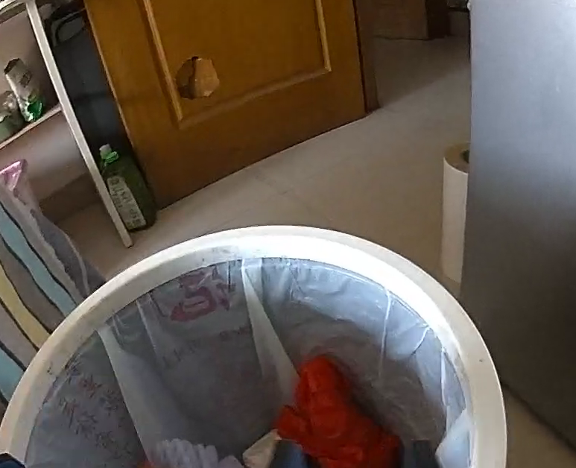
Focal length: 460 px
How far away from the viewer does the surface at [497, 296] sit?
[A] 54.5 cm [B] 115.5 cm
[A] 54.5 cm
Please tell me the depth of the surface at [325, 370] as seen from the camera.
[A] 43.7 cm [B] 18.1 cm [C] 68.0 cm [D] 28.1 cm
[D] 28.1 cm
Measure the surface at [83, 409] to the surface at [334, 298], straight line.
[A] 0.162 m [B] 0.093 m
[A] 0.162 m
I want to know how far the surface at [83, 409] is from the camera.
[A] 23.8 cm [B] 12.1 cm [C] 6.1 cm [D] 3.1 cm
[A] 23.8 cm
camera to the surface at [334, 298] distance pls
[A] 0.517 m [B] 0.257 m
[B] 0.257 m
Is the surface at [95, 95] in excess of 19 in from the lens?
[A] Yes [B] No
[A] Yes
